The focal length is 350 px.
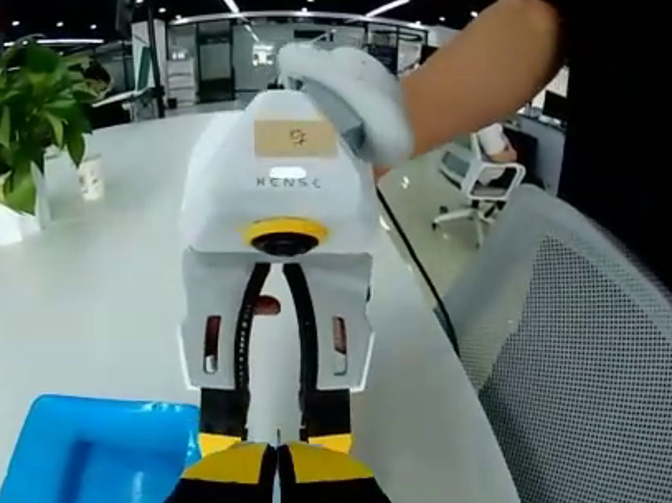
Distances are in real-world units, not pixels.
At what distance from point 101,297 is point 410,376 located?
1.082 ft

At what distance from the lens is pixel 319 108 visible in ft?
0.364

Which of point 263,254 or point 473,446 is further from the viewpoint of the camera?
point 473,446

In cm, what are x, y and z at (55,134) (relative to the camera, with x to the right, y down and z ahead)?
(-39.8, -19.0, 37.0)

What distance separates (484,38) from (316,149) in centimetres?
22.6

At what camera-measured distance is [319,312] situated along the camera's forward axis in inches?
6.16

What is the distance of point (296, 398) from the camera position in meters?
0.246

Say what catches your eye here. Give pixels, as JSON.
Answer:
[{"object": "mesh chair", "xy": [633, 385]}]

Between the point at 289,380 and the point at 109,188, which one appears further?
the point at 109,188

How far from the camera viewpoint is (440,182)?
3228 millimetres

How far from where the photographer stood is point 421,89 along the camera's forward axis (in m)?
0.229

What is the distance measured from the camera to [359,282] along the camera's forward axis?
0.163m

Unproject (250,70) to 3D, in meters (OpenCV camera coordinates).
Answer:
(-1.324, -3.142, 5.272)

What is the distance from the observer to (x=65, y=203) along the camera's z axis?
54.7cm

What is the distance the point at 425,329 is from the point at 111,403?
0.276 metres

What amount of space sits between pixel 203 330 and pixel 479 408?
22.5 cm

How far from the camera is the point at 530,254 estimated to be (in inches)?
11.09

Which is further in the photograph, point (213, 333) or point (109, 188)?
point (109, 188)
